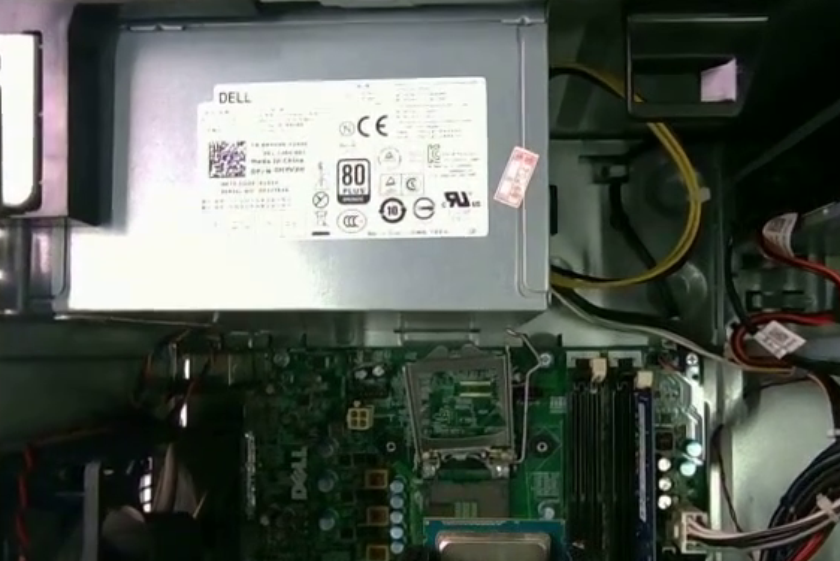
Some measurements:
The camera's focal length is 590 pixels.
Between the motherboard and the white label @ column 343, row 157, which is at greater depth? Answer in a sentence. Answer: Of the motherboard and the white label @ column 343, row 157, the more remote from the camera is the motherboard.
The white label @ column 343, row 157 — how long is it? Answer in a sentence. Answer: The estimate for the length of the white label @ column 343, row 157 is 8 cm.
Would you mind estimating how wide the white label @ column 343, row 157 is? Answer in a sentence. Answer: Edge to edge, the white label @ column 343, row 157 spans 4 cm.
